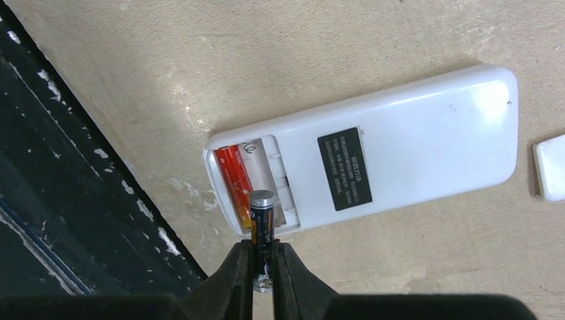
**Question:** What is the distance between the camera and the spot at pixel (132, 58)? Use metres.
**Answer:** 0.153 metres.

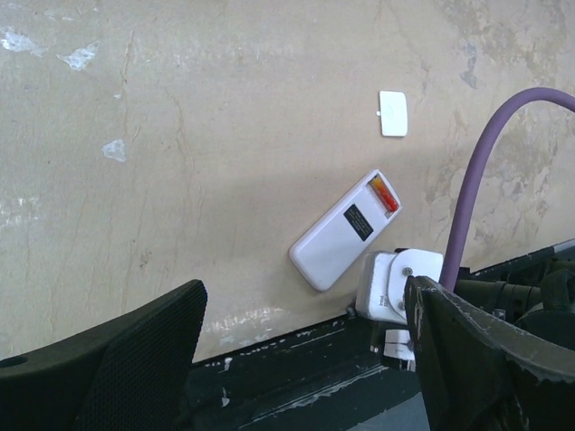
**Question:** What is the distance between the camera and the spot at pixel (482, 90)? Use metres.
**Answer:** 0.483 metres.

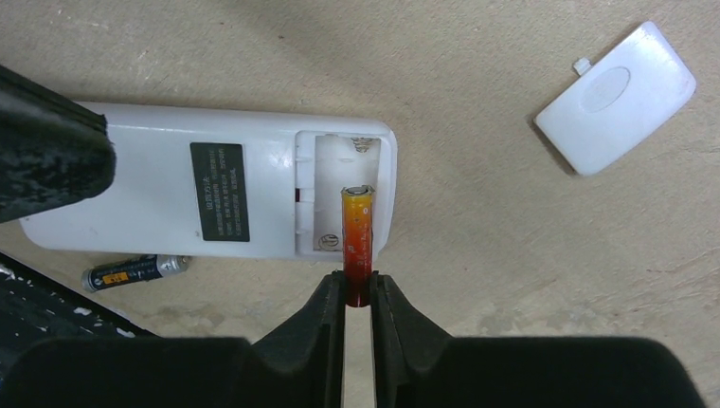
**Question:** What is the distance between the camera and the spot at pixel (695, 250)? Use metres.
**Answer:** 0.178 metres.

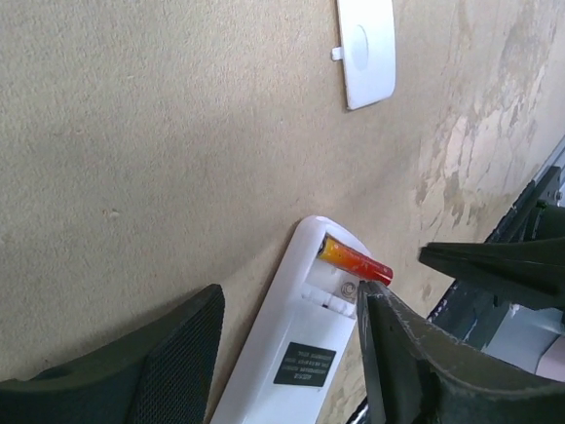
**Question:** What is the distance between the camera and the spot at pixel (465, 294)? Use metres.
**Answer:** 0.343 metres.

